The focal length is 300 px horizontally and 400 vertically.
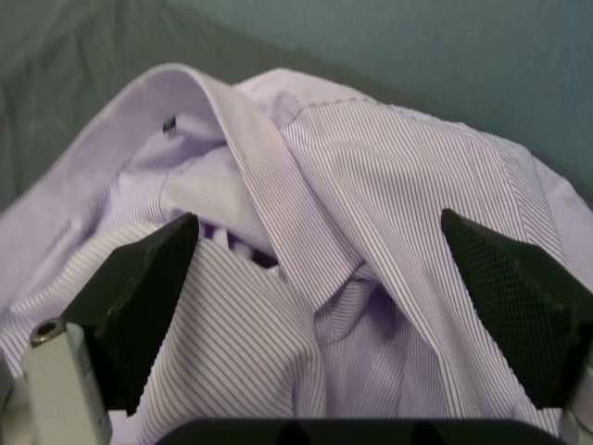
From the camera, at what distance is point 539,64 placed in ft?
1.11

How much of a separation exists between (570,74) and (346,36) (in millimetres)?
256

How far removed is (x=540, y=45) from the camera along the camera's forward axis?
0.33m

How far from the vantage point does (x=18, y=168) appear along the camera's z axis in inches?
10.62

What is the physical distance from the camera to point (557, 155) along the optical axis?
374mm

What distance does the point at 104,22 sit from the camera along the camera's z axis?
0.42 m

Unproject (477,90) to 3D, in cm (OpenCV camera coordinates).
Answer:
(23.3, -12.7, 37.8)

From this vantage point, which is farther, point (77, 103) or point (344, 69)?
point (344, 69)

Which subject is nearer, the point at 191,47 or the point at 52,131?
the point at 52,131

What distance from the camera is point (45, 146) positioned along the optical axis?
28.5 cm

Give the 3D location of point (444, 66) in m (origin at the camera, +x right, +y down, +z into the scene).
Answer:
(0.191, -0.151, 0.380)

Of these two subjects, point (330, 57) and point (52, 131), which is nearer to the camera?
point (52, 131)

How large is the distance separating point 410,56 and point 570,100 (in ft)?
0.59

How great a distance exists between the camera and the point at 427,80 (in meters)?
0.40

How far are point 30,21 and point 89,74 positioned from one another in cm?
13.4

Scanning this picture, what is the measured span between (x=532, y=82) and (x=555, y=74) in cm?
2.0

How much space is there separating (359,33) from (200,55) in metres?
0.22

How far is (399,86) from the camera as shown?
41.6cm

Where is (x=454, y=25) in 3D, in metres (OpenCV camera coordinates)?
(0.191, -0.177, 0.354)

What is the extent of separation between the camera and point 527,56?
339mm

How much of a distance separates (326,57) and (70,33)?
0.34 meters
